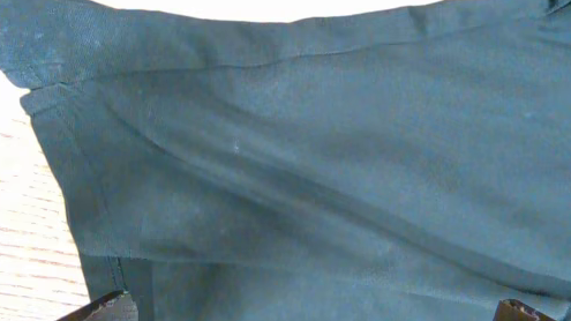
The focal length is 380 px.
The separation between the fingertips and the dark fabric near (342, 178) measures 15 centimeters.
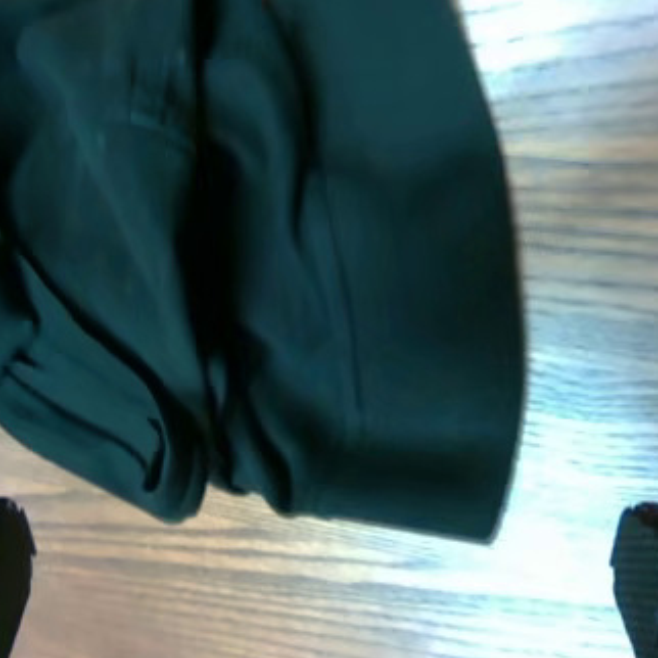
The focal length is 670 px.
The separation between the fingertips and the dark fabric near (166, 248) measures 11 centimeters.
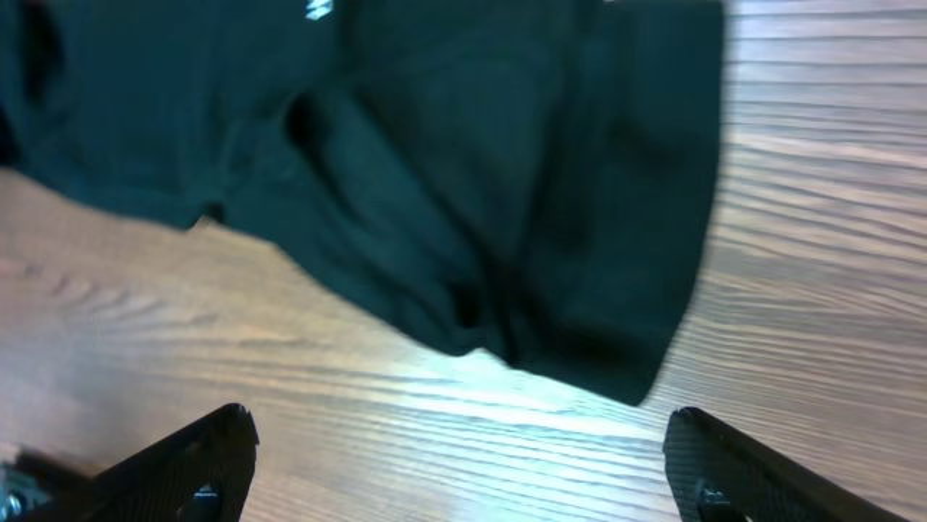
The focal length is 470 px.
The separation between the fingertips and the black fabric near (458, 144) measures 18 centimeters.
